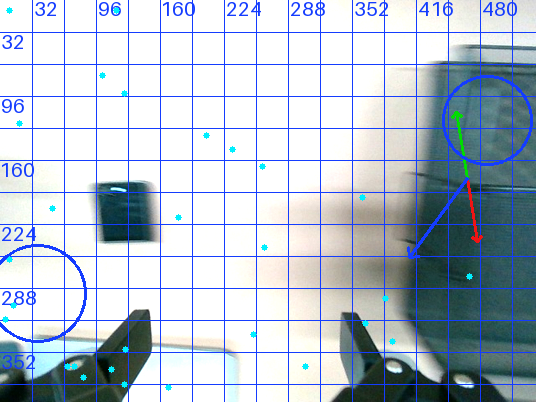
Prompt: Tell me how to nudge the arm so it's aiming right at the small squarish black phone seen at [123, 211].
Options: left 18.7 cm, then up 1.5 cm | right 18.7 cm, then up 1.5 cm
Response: left 18.7 cm, then up 1.5 cm

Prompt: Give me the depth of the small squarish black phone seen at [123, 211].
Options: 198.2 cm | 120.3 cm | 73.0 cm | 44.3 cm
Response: 44.3 cm

